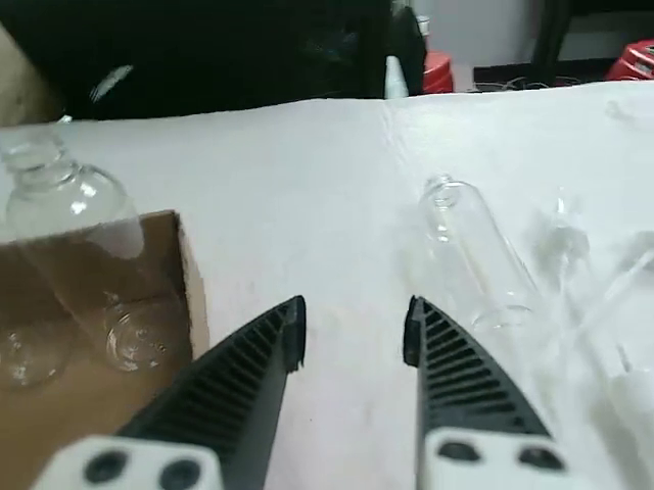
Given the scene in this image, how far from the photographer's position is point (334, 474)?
186 mm

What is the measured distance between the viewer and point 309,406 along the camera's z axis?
0.207 m

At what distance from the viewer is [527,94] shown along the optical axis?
43.1 cm

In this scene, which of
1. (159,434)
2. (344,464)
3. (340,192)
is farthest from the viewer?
(340,192)

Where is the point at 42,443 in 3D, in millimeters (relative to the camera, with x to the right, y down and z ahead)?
(-126, 85, 197)

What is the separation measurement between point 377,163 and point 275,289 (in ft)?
0.474

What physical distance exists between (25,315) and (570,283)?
0.963 feet

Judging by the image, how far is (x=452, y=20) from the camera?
172.0 cm

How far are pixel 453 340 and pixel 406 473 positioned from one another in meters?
0.101

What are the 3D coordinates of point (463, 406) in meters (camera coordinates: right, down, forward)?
(0.024, 0.031, 0.088)

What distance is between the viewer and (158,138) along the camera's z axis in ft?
1.288

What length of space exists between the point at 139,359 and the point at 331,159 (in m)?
0.204

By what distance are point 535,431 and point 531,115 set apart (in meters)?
0.377

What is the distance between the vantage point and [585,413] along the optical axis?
20.3 cm

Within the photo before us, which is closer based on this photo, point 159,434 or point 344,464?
point 159,434

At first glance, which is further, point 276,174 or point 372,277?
point 276,174

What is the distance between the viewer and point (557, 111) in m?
0.405

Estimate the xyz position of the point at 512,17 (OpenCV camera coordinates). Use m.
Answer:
(0.659, -0.850, 1.726)

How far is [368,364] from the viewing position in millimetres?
223

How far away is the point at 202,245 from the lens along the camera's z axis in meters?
0.288

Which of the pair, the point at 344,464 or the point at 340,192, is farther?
the point at 340,192

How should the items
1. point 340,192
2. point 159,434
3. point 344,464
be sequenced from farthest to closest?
point 340,192 > point 344,464 > point 159,434
